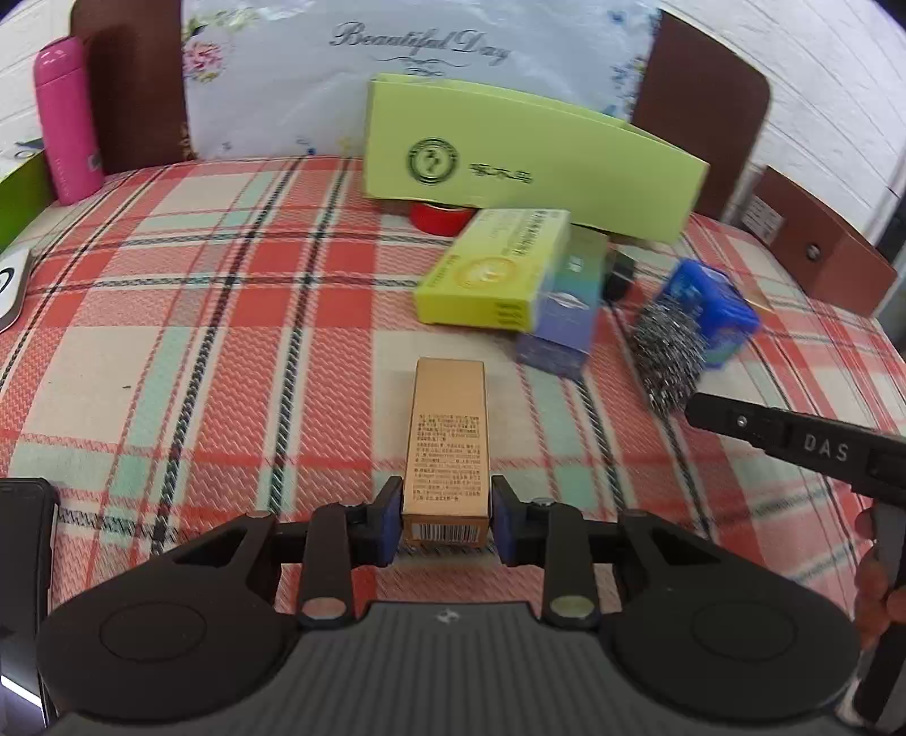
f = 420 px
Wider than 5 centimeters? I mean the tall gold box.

Nope

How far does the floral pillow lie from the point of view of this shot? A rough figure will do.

31 centimeters

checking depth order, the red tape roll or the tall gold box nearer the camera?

The tall gold box

